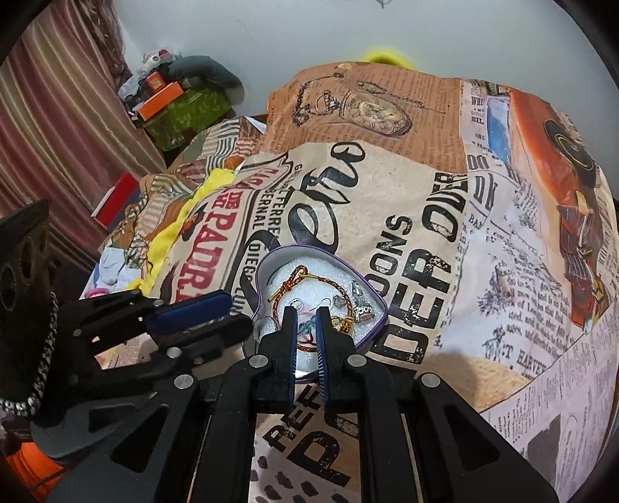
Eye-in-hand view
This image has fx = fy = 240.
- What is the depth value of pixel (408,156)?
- Roughly 26.8cm
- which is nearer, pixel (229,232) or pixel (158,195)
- Pixel (229,232)
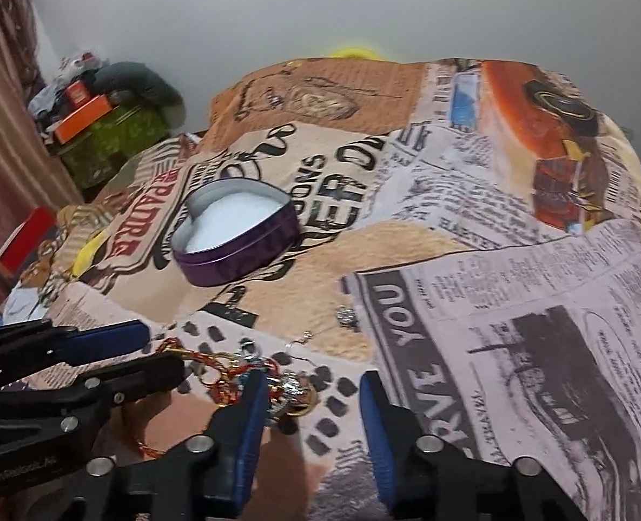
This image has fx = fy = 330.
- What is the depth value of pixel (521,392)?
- Roughly 13.2cm
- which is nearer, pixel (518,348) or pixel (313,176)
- Pixel (518,348)
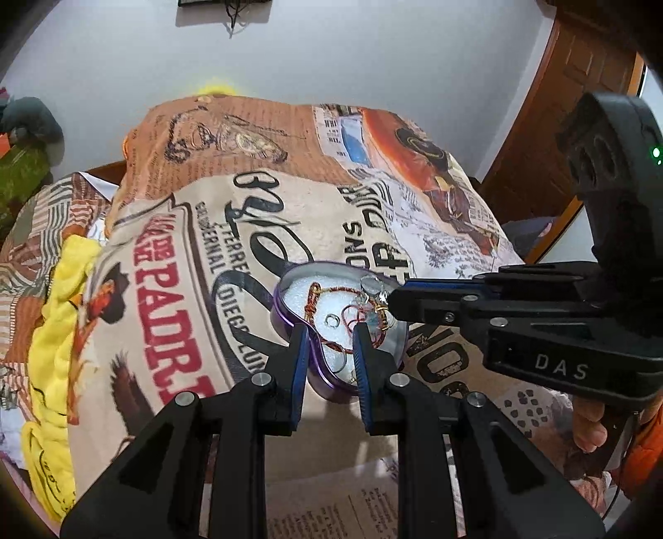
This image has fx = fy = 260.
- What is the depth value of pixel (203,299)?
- Roughly 17.2cm
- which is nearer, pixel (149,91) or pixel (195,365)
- Pixel (195,365)
